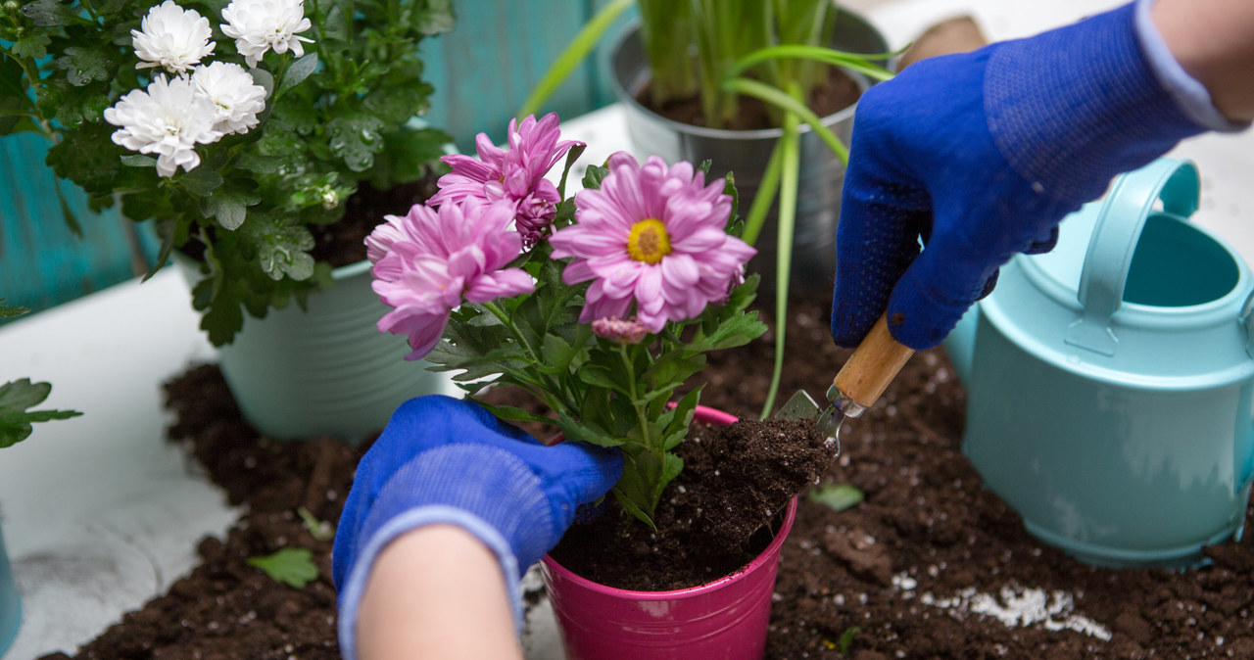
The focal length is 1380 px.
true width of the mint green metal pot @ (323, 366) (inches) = 5
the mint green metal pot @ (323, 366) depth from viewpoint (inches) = 30
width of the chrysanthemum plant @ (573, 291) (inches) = 6
